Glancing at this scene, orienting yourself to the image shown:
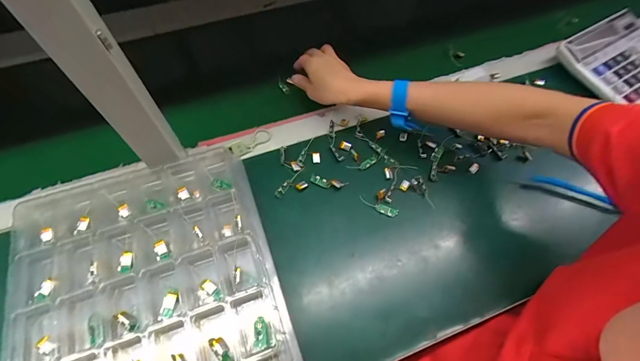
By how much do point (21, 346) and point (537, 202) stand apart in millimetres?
594

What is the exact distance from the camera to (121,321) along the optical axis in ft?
0.975

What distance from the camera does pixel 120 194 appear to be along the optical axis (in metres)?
0.361

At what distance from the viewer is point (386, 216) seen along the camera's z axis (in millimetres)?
405

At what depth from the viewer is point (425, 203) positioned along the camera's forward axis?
0.413 m

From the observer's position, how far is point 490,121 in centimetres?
36.1

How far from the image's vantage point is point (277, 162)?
0.436 meters

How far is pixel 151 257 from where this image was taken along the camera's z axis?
0.332m

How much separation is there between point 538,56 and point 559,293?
431 millimetres

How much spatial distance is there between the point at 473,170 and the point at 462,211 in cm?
6.4

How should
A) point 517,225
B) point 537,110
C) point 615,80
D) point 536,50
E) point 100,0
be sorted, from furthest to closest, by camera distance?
point 100,0, point 536,50, point 615,80, point 517,225, point 537,110

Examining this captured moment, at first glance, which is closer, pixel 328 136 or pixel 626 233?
pixel 626 233

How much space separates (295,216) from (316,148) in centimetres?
10.2

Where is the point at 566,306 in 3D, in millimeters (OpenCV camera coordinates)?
(223, 114, 280)

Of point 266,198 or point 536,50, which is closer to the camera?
point 266,198

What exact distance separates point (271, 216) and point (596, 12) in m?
0.797

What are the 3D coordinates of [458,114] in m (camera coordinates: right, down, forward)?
(0.167, -0.079, 0.371)

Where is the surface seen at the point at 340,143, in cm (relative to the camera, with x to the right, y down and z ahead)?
(2.9, -5.3, 44.8)

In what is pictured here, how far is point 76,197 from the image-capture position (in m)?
0.349

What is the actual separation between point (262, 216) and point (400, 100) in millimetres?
229

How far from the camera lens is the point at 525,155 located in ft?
1.455

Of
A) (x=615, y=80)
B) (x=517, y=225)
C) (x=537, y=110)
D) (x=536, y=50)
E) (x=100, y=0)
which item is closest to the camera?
(x=537, y=110)

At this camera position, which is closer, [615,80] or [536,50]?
[615,80]
